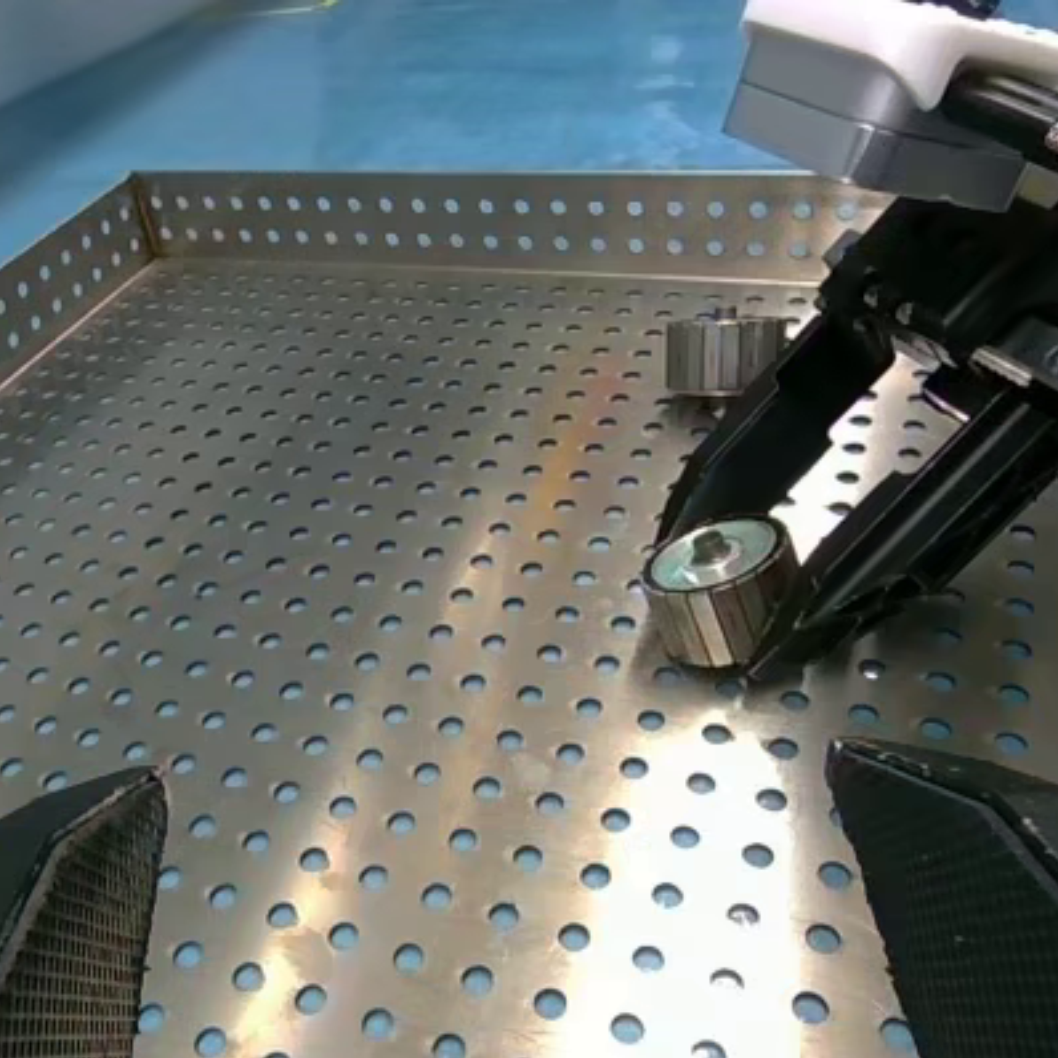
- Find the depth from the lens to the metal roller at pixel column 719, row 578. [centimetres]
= 24.5
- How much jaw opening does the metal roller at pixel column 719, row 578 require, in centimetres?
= 3.4
